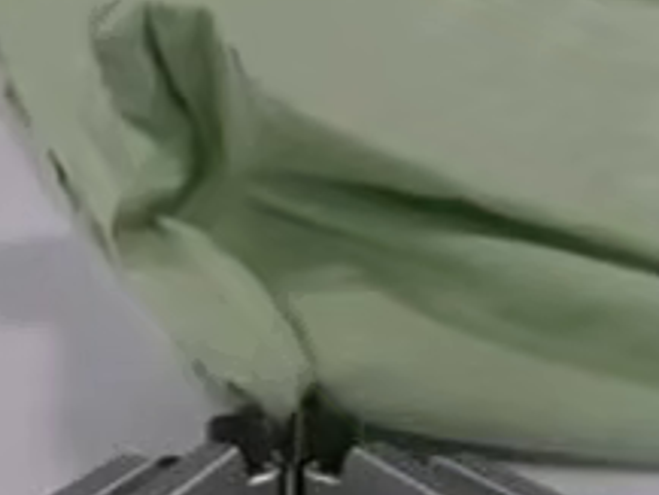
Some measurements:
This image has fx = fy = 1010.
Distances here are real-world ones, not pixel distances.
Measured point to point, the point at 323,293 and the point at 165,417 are 0.061 metres apart.
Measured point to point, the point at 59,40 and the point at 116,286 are 0.130 metres apart.
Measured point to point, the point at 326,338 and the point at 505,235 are 0.069 metres apart.
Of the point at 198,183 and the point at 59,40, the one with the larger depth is the point at 59,40.
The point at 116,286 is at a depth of 0.274 metres.
